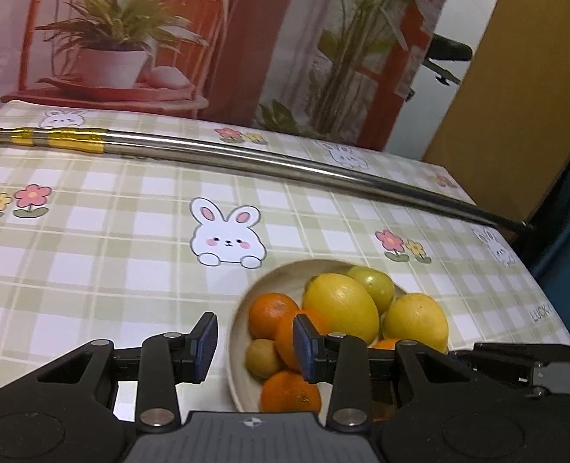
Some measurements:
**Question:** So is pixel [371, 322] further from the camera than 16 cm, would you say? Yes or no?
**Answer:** Yes.

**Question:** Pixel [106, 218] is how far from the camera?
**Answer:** Estimated at 26.2 cm.

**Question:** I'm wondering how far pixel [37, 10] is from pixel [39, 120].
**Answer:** Approximately 26.5 cm.

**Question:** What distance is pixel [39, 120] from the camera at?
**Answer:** 35.0 cm.

